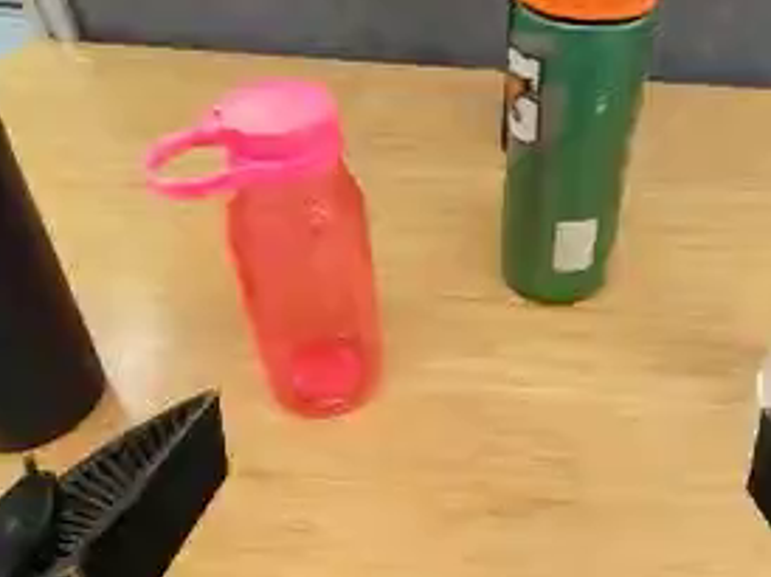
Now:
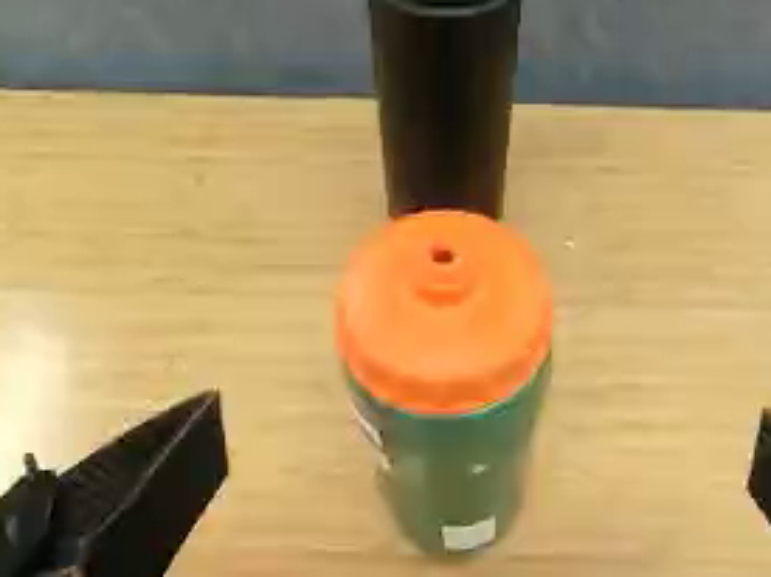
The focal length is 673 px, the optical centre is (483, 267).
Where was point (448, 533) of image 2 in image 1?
[557, 238]
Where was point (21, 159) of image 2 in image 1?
[214, 83]
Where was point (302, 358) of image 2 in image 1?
[429, 195]
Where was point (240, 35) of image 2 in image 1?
[387, 14]
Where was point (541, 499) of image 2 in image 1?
[620, 280]
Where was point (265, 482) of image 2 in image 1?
[401, 256]
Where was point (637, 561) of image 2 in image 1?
[700, 318]
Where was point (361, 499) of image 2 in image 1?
[476, 270]
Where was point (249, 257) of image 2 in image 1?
[387, 141]
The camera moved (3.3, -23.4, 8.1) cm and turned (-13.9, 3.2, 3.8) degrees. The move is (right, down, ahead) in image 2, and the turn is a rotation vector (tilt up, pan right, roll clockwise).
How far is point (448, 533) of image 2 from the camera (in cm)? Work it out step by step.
Match in image 1: (557, 238)
Lens distortion: small
Corrected for the turn = (557, 238) rotated by (13.9, -3.2, -3.8) degrees = (514, 66)
Shift in y = 66 - 533 = -467 px
Pixels from centre = 66 - 267 = -201 px
Depth = (focal length * move down - pixels from centre * move ahead) / shift = (673 * (-23.4) - (-201) * 8.1) / (-467) = (-15748.2 - (-1628.1)) / (-467) = -14120.1 / (-467) = 30.2 cm
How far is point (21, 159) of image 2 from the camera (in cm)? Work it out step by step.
Match in image 1: (214, 83)
Lens distortion: small
Corrected for the turn = (214, 83) rotated by (13.9, -3.2, -3.8) degrees = (120, -94)
Shift in y = -94 - 159 = -253 px
Pixels from centre = -94 - 267 = -361 px
Depth = (focal length * move down - pixels from centre * move ahead) / shift = (673 * (-23.4) - (-361) * 8.1) / (-253) = (-15748.2 - (-2924.1)) / (-253) = -12824.1 / (-253) = 50.7 cm
